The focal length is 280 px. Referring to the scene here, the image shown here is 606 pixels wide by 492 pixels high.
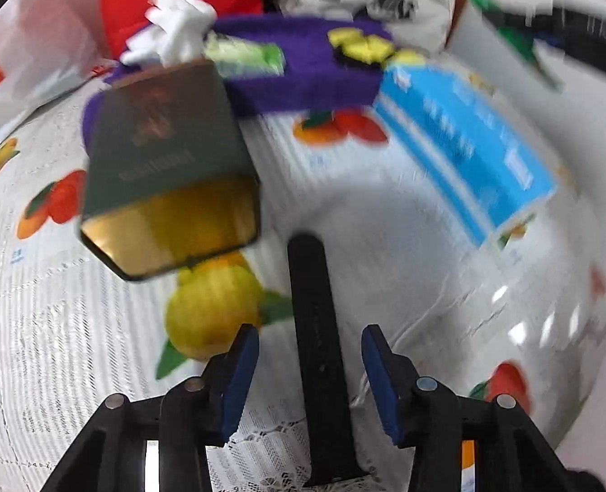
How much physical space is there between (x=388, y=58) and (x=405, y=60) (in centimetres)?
2.0

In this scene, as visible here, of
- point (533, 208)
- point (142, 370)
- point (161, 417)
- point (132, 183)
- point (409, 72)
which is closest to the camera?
point (161, 417)

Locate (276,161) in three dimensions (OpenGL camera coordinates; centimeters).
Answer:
(-1.8, 5.9, -18.6)

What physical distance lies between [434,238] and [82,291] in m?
0.225

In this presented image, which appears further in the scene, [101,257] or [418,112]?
[418,112]

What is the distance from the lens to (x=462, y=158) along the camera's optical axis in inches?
6.29

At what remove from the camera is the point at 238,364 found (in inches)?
3.38

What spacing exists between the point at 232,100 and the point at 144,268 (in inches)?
5.41

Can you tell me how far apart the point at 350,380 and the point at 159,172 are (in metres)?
0.124

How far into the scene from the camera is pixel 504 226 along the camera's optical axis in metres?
0.149

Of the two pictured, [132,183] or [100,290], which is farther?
[100,290]

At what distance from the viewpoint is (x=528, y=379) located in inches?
5.04

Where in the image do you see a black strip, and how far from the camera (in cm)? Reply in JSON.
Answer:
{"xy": [319, 354], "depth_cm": 12.4}

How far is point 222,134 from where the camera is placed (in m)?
0.106

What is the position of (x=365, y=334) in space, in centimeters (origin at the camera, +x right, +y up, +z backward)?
(2.5, -3.6, -10.8)

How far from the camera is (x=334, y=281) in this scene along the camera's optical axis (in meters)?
0.148

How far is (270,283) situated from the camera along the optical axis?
14.3 cm

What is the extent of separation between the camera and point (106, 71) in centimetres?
24.4
